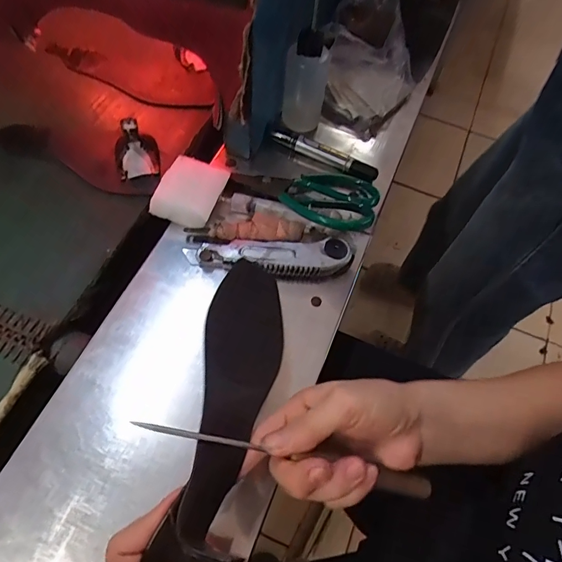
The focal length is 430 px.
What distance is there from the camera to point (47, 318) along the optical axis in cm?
40.2

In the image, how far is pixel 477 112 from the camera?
1.617 m

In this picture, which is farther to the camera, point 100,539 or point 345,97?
point 345,97

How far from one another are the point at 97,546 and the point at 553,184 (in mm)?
603

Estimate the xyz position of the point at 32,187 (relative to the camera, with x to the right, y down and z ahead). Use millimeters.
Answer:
(-273, -103, 470)

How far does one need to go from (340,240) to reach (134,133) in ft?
0.857

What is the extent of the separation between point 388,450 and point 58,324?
31.2cm

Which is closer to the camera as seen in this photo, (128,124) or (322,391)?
(322,391)

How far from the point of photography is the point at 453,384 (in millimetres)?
329

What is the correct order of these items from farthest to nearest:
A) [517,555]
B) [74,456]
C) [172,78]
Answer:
[172,78] → [74,456] → [517,555]

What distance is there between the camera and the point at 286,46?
1.527 feet

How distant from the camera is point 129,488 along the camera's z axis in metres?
0.329

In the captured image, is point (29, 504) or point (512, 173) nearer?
point (29, 504)

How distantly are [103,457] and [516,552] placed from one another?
0.935 feet

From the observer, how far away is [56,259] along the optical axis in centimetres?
43.2

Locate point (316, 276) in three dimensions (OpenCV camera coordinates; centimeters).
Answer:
(3.5, -0.4, 42.9)

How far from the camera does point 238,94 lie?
1.355 ft

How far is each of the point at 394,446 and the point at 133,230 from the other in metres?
0.316

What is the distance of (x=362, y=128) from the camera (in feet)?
1.746

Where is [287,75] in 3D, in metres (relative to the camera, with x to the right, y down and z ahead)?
(0.007, -0.236, 0.492)

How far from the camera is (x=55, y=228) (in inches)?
17.83

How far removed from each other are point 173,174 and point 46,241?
147 mm

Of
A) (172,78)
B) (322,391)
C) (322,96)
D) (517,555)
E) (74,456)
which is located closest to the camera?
(517,555)
